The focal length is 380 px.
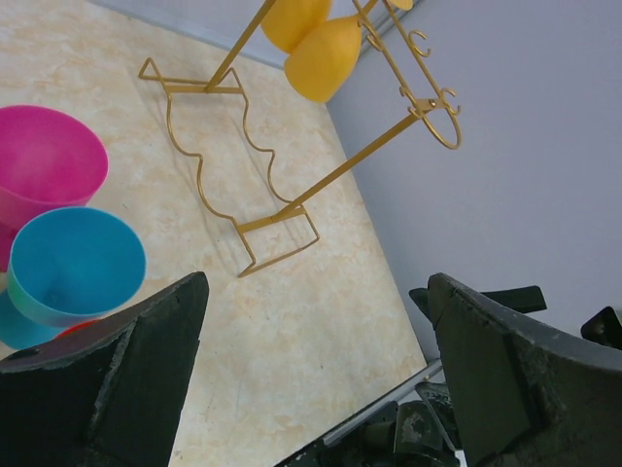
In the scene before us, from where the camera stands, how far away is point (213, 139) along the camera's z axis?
62.6cm

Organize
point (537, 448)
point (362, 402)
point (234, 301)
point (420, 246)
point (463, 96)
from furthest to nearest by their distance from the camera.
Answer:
point (420, 246) → point (463, 96) → point (362, 402) → point (234, 301) → point (537, 448)

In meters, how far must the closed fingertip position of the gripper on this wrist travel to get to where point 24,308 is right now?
0.230

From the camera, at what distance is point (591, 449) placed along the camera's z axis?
0.210ft

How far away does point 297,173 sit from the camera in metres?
0.743

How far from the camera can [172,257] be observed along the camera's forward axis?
492mm

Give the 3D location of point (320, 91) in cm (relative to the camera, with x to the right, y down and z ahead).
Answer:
(0.6, -19.5, 51.9)

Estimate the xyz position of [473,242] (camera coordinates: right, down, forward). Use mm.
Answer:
(316, 17, 757)

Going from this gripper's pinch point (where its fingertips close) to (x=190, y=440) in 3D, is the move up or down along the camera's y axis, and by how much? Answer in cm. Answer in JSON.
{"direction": "down", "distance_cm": 21.0}

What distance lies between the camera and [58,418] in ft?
0.214

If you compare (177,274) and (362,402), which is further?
(362,402)

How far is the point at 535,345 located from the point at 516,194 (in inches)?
28.00

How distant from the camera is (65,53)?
506 mm

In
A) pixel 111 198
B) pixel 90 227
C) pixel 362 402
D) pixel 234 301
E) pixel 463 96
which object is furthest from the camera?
pixel 463 96

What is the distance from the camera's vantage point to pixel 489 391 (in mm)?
96

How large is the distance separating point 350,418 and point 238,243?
0.320 metres

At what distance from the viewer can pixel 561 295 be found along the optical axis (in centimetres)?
66.0

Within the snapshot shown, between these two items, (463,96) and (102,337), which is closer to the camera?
(102,337)

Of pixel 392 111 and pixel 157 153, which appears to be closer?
pixel 157 153

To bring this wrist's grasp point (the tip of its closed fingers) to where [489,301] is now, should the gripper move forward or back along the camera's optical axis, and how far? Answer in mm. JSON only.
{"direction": "back", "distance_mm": 39}

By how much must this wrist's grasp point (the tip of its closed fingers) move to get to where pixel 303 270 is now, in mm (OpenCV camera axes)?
(-22, 43, 497)

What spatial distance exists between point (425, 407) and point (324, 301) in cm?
23.1

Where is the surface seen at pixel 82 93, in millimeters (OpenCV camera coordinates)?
(-311, -186, 498)

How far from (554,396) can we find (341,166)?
42.6 cm

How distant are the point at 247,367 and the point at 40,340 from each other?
23.6 centimetres

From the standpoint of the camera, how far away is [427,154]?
81.5 cm

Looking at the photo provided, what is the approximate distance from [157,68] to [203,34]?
164 millimetres
